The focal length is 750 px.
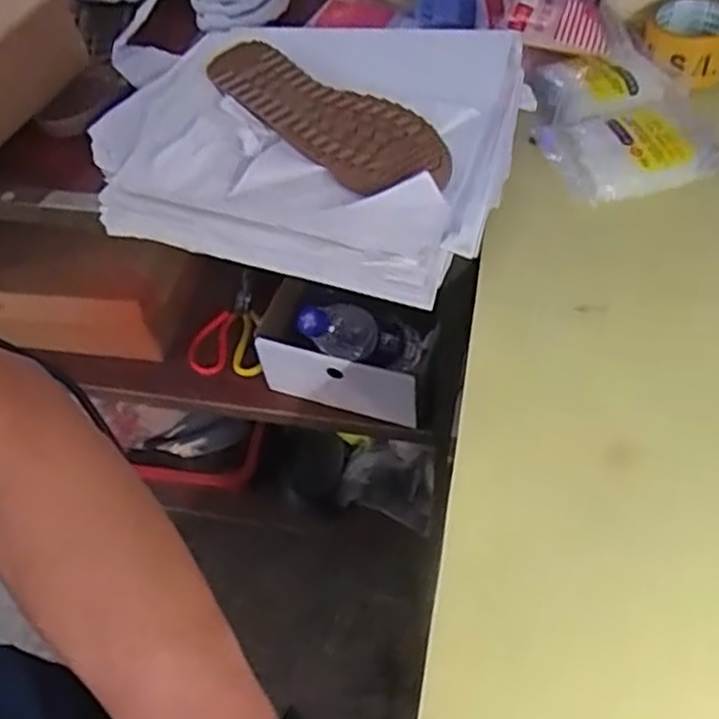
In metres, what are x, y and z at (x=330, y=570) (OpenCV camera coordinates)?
(-0.045, 0.330, 1.179)

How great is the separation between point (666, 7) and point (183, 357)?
2.248 ft

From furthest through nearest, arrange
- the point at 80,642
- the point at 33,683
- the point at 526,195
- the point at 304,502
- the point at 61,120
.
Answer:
the point at 304,502 > the point at 61,120 > the point at 526,195 > the point at 33,683 > the point at 80,642

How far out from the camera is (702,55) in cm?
76.1

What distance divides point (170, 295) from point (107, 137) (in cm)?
25.2

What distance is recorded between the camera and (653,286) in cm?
63.6

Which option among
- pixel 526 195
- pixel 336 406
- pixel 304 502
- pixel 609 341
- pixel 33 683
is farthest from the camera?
pixel 304 502

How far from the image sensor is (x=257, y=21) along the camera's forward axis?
857 mm

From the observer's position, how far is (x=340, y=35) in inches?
32.73

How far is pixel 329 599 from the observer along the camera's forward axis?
3.876ft

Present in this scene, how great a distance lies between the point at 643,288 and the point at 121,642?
0.50 metres

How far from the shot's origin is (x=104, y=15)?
909 mm

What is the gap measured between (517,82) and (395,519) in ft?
2.30

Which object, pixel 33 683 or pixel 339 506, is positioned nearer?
pixel 33 683

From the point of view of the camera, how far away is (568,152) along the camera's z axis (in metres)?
0.70

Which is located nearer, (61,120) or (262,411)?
(61,120)

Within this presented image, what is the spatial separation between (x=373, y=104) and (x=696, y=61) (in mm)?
344

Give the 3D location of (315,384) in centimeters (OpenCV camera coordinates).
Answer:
(-5.2, 3.0, 89.3)

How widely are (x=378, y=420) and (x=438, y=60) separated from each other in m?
0.41

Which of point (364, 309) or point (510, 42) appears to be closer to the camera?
point (510, 42)

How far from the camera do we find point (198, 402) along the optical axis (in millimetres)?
963

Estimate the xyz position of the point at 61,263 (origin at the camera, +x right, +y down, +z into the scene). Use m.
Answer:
(-0.359, -0.115, 0.906)

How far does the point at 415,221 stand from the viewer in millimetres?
646
